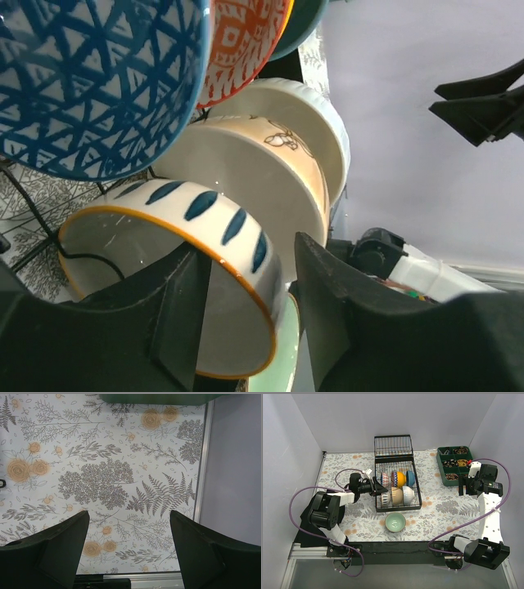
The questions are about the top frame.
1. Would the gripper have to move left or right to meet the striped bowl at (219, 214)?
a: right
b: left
b: left
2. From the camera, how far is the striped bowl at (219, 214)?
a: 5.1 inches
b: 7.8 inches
a: 5.1 inches
